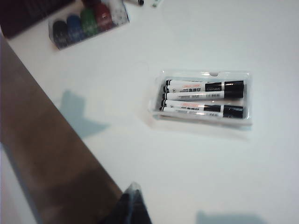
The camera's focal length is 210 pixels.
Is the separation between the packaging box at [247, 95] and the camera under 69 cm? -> yes
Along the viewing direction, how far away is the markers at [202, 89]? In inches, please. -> 15.2
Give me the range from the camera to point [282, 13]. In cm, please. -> 46.0
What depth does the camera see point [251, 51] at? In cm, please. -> 42.9
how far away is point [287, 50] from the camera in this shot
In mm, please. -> 411
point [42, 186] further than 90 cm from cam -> no
